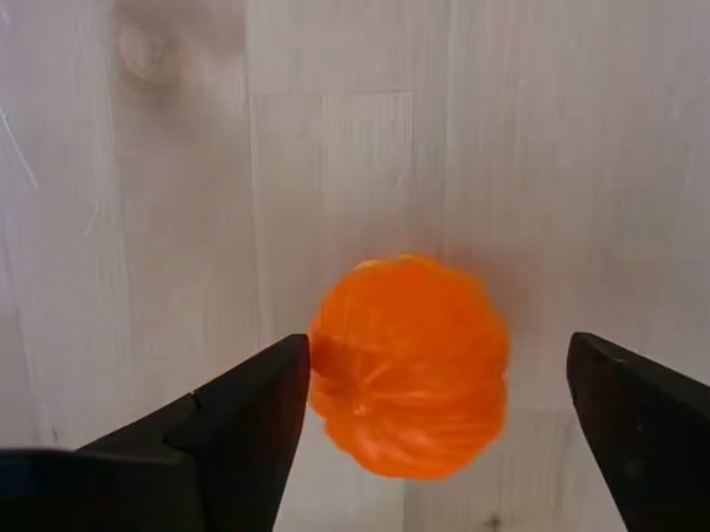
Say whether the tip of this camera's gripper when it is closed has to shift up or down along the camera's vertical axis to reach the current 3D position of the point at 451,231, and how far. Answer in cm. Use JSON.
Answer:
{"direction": "up", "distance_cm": 2.9}

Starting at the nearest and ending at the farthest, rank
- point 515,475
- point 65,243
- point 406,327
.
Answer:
1. point 406,327
2. point 515,475
3. point 65,243

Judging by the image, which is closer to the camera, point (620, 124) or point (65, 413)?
point (620, 124)

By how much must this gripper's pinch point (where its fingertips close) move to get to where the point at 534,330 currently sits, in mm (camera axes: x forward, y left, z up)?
(17, -32, 3)

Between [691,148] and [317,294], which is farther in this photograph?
[317,294]

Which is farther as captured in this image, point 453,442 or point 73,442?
point 73,442

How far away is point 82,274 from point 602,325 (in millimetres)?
157

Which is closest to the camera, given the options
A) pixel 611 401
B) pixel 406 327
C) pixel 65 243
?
pixel 611 401

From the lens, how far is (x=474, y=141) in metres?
0.12

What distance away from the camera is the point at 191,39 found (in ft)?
0.43

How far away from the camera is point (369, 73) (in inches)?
4.81

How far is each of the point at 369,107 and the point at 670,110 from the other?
2.83 inches

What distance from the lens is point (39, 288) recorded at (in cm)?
16.4

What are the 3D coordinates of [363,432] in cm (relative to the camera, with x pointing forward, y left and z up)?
(9.7, -0.2, -3.4)

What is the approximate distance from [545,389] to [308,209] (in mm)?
82

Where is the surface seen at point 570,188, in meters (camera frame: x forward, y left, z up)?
(0.116, -0.053, 0.019)

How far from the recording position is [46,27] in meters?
0.14

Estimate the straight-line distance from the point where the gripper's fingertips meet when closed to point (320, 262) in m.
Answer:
0.04

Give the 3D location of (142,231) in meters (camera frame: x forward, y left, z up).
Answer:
(0.149, 0.064, 0.011)

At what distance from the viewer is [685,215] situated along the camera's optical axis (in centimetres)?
11.0

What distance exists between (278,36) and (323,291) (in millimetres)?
69

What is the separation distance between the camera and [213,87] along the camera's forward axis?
0.438 feet

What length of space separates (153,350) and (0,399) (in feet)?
0.23

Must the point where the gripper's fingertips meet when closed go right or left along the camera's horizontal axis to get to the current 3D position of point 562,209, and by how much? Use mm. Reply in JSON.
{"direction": "right", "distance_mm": 36}

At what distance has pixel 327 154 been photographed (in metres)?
0.13

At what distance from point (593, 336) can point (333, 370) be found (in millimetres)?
53

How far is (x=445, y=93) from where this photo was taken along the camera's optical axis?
11.8 centimetres
